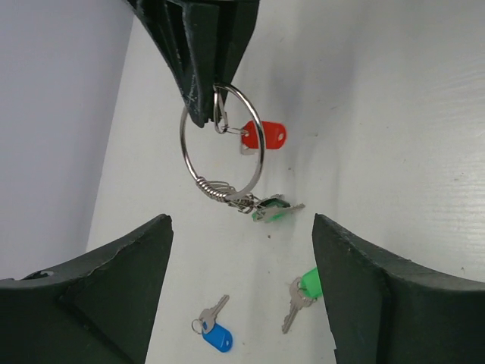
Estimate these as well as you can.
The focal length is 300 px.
If the silver key at x=208, y=316 and the green-capped key at x=311, y=286 traded places, would the silver key at x=208, y=316 end up to the right or left of the green-capped key at x=311, y=286? Format: JSON Answer: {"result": "right"}
If x-coordinates increased from the right edge toward the left edge, would the green-capped key at x=311, y=286 have a higher x-coordinate than the silver key at x=208, y=316? Format: JSON Answer: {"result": "no"}
Does `assert z(the silver key at x=208, y=316) >= z(the red tag at x=275, y=130)` pass, with z the distance along the camera's optical axis? Format: JSON Answer: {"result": "yes"}
If the two objects were actually the same size, which would look smaller in the image, the silver key at x=208, y=316 or the red tag at x=275, y=130? Format: JSON Answer: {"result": "the silver key"}
In OpenGL-style texture coordinates with v = 0 at the bottom of the image, which has the smaller v, the green-capped key at x=311, y=286 or the red tag at x=275, y=130? Format: JSON Answer: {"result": "the green-capped key"}
